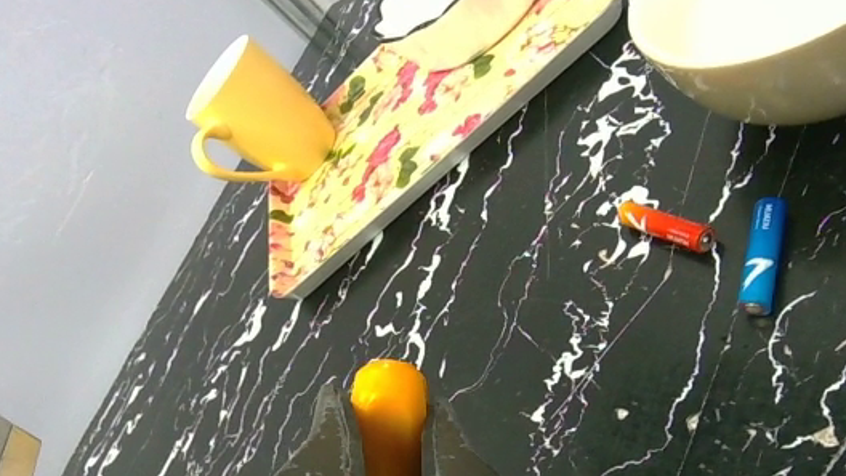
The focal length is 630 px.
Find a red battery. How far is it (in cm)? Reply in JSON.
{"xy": [694, 236], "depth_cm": 23.7}
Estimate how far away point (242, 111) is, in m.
0.48
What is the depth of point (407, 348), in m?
0.34
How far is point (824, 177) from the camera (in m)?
0.22
